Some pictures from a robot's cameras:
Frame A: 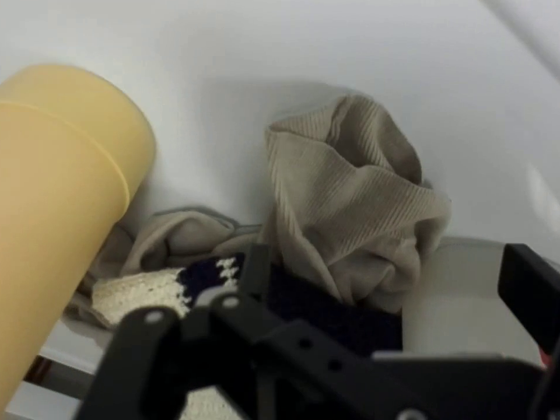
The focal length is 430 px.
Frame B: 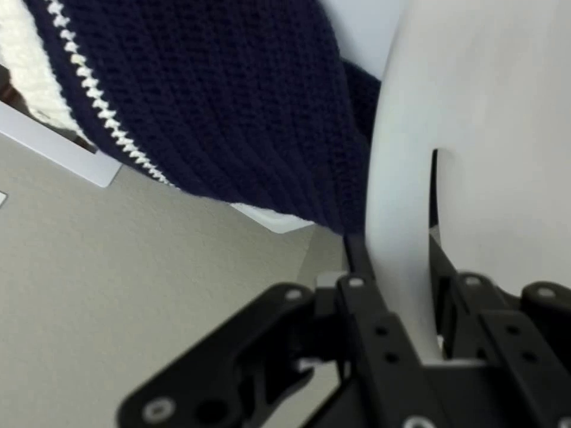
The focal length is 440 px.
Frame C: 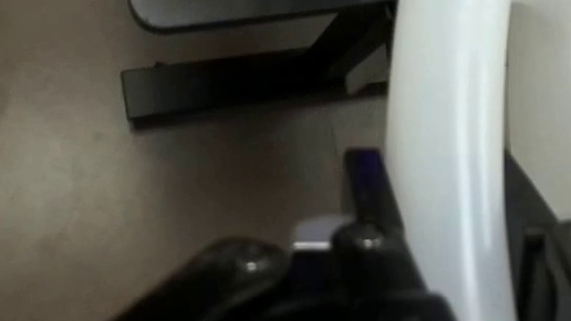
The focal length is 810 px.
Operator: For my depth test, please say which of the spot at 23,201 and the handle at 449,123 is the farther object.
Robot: the spot at 23,201
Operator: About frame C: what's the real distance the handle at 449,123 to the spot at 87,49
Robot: roughly 45.7 inches
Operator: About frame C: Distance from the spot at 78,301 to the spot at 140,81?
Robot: roughly 13.0 inches
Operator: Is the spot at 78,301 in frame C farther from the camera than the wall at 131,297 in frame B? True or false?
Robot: true
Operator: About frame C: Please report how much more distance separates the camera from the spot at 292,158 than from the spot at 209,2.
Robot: roughly 29.8 inches
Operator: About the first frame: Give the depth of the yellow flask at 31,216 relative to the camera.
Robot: roughly 8.0 inches
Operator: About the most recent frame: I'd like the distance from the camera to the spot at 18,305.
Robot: roughly 46.1 inches
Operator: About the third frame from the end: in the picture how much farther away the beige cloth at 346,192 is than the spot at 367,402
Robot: roughly 7.4 inches
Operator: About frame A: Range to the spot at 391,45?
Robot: roughly 8.3 inches
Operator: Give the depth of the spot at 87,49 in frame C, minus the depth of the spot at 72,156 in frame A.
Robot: 40.1 inches
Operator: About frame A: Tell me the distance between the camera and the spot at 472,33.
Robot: roughly 7.9 inches
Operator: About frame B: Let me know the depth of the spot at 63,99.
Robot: roughly 11.3 inches
